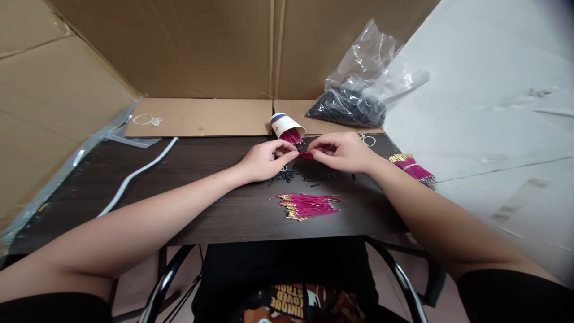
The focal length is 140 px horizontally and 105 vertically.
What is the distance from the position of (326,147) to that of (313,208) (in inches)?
6.79

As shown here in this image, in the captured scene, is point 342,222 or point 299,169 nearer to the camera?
point 342,222

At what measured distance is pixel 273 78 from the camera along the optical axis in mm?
401

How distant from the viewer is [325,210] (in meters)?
0.279

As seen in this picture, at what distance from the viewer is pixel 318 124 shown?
422 millimetres

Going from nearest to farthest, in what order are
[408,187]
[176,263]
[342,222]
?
[408,187], [342,222], [176,263]

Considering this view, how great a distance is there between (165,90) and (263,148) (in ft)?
1.340

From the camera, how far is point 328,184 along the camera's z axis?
1.047 ft

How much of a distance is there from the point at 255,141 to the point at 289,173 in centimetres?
14.6

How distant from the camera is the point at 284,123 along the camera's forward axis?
336 mm

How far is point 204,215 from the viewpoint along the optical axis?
26.6 centimetres

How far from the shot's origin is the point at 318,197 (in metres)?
0.294

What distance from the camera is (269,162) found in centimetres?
26.9

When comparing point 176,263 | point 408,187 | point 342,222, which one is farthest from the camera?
point 176,263

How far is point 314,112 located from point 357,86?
124mm

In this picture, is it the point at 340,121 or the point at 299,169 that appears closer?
the point at 299,169

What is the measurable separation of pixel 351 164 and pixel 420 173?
20.8 cm

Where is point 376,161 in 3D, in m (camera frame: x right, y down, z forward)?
(0.164, -0.002, 0.245)

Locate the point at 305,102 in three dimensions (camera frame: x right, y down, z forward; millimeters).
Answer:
(80, -273, 491)

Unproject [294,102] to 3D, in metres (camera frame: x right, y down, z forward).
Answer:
(0.044, -0.272, 0.488)

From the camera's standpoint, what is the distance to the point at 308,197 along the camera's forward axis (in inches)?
11.37

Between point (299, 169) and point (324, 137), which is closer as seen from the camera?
point (324, 137)

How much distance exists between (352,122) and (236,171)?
35.5 centimetres
